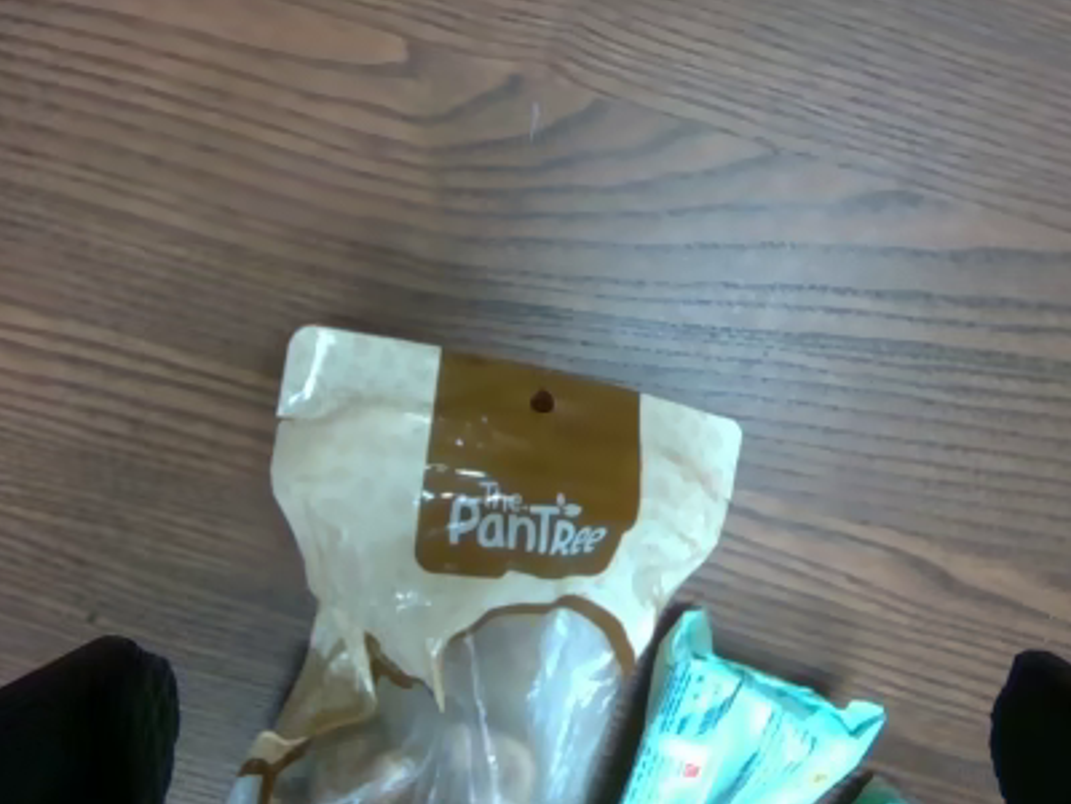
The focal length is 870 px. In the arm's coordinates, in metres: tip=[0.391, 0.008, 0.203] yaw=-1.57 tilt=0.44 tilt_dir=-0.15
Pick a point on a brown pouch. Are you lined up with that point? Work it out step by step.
Brown pouch: at (507, 502)
Going straight down, the gripper lands at: (531, 488)
Error right in the picture ≈ -0.007 m
Error up in the picture ≈ -0.004 m
Picture right, in the arm's axes = (cos(yaw), sin(yaw)) = (cos(-1.57), sin(-1.57)) = (0.001, -1.000)
Picture up, in the arm's axes = (-sin(yaw), cos(yaw)) = (1.000, 0.001)
Move = error right · picture right + error up · picture up = -0.007 · (0.001, -1.000) + (-0.004) · (1.000, 0.001) = (-0.004, 0.007) m
Target = tip + move = (0.391, 0.008) + (-0.004, 0.007) = (0.387, 0.015) m
Distance to move = √((-0.004)² + 0.007²) = 0.008 m
Lined up (within 0.02 m)? 0.008 < 0.02, so yes
